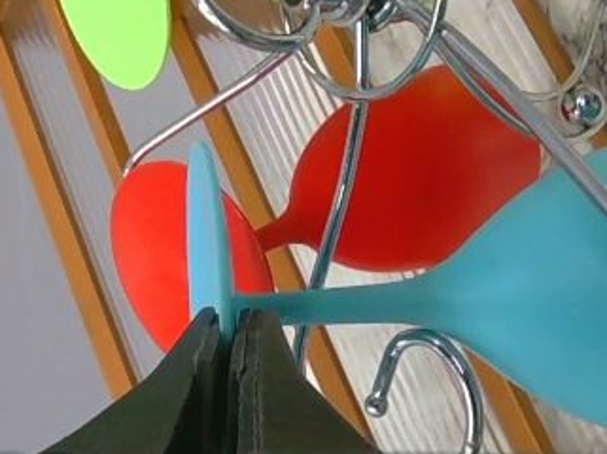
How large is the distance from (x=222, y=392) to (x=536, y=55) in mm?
450

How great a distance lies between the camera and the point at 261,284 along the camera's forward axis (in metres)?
0.212

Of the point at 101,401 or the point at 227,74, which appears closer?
the point at 227,74

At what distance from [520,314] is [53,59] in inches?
12.98

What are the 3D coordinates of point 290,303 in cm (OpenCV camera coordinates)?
(-0.3, 1.6, 16.0)

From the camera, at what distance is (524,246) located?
0.532ft

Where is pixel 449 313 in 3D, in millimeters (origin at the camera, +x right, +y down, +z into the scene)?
(32, 19, 165)

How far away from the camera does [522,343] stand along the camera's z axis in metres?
0.160

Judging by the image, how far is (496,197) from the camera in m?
0.310

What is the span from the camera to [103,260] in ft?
1.340

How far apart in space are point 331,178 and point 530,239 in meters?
0.122

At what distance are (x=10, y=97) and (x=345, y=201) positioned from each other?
0.314 m

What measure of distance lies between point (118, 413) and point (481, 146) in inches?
9.48

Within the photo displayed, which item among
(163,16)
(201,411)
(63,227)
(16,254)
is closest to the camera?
(201,411)

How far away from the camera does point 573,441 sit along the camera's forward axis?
533 mm

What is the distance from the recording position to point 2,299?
0.618 meters

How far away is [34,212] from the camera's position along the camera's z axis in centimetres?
61.7

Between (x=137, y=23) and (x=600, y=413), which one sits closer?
(x=600, y=413)

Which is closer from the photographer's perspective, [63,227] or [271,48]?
[271,48]

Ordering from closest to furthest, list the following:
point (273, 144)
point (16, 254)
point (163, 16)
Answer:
1. point (163, 16)
2. point (273, 144)
3. point (16, 254)

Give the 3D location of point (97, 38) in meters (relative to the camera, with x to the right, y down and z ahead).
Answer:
(-0.075, -0.068, 0.265)

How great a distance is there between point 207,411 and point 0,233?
560 millimetres

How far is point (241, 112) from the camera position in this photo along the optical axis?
20.43 inches
